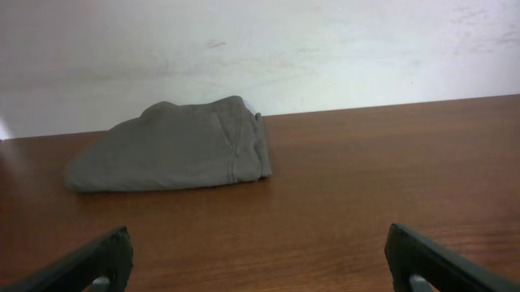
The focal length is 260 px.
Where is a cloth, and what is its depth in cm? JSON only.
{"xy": [188, 146], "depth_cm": 46.0}
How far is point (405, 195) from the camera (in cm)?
36.8
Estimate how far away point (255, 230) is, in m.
0.327
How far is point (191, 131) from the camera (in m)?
0.494
